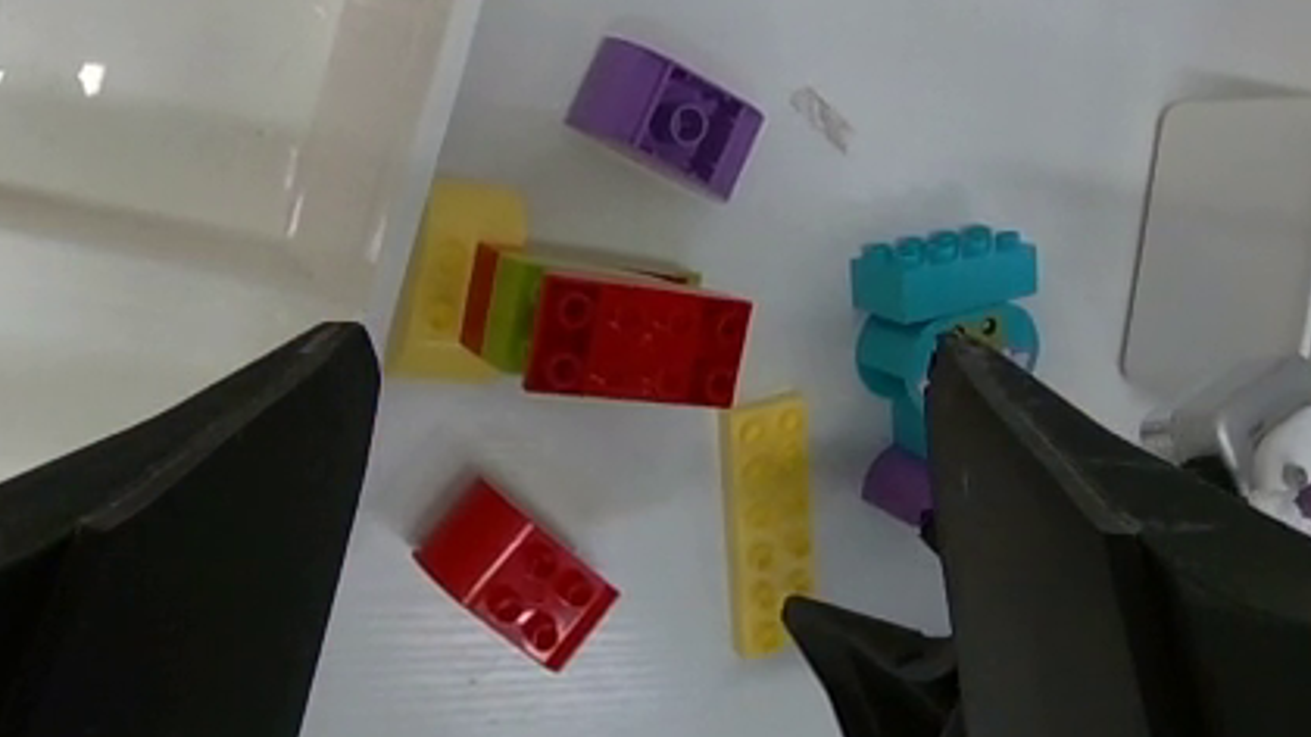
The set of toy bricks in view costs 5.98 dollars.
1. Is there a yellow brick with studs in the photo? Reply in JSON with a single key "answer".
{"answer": "yes"}
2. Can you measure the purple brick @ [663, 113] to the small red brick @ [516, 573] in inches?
I'd say 5.8 inches.
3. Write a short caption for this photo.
Colorful toy bricks on a white surface
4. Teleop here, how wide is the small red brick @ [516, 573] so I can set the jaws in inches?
Approximately 1.3 inches.
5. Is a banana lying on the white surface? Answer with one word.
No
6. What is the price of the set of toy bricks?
5.98 dollars
